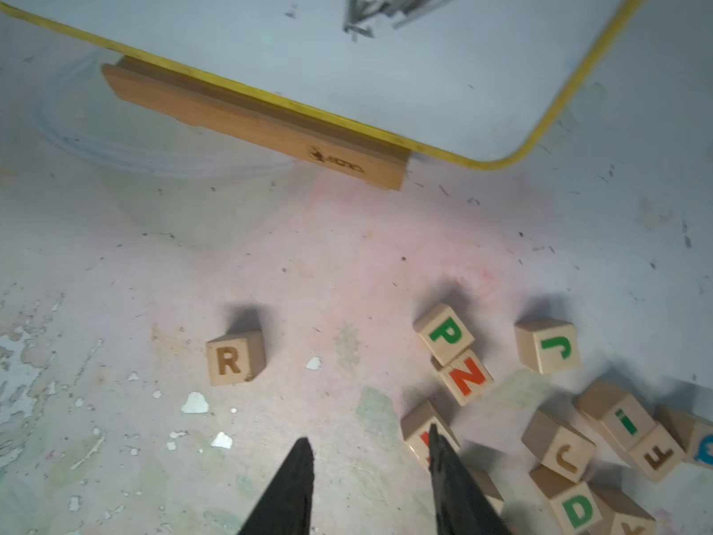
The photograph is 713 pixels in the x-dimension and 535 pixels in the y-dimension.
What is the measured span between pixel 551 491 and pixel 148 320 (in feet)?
1.09

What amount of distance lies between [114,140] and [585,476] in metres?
0.46

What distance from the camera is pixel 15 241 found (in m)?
0.25

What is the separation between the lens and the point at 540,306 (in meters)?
0.24

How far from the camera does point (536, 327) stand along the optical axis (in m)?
0.22

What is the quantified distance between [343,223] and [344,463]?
18.1cm

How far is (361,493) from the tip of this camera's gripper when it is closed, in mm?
188

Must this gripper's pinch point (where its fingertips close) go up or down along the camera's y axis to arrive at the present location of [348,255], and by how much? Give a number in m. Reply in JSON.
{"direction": "up", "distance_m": 0.062}

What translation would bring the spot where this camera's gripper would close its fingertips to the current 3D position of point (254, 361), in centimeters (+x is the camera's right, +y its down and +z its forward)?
(-7.8, 1.3, 13.0)

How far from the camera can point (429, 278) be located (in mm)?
240

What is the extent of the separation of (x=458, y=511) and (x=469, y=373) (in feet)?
0.52

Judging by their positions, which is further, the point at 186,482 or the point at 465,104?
the point at 186,482

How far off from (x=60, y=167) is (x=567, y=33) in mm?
355

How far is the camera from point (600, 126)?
0.782 feet

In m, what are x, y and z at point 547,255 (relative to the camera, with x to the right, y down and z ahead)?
(0.153, -0.009, 0.238)

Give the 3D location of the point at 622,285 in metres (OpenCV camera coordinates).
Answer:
(0.213, 0.013, 0.237)

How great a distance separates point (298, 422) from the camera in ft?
0.79

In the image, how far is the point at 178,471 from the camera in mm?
244

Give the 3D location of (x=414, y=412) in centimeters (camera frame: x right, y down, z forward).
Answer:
(4.6, 10.6, 23.4)

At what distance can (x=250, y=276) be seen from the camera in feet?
0.80

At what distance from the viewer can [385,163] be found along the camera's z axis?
0.18 m

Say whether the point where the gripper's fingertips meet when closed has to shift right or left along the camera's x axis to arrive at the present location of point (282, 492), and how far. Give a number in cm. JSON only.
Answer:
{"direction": "left", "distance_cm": 2.0}

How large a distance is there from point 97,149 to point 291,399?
246 mm

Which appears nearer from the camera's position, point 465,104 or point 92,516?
point 465,104
